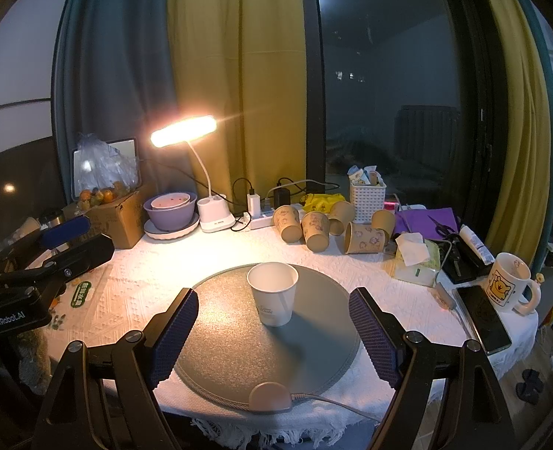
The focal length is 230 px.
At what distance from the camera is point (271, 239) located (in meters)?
0.584

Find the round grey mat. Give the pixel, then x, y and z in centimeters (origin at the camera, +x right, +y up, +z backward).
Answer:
[239,348], at (-5.2, -17.5, -28.6)

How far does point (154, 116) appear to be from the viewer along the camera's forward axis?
56.8 centimetres

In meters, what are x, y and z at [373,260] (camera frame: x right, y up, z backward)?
(0.216, -0.078, -0.469)

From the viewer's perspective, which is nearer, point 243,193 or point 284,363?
point 284,363

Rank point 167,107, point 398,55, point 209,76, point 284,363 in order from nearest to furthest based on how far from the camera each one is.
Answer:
point 284,363
point 209,76
point 167,107
point 398,55

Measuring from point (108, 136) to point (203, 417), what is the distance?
2.599ft

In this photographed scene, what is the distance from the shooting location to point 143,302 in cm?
36.1

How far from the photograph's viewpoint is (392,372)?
2.42 inches

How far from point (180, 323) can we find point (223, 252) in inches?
17.82

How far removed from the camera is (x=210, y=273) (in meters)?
0.458

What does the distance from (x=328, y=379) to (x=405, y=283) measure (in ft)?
0.830

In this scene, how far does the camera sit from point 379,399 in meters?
0.198

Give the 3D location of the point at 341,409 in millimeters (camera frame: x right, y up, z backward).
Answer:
(78, -217, -196)

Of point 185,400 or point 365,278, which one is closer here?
point 185,400

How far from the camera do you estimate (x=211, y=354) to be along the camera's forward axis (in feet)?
0.905

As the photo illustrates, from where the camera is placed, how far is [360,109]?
67.4cm

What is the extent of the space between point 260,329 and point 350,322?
0.141 meters
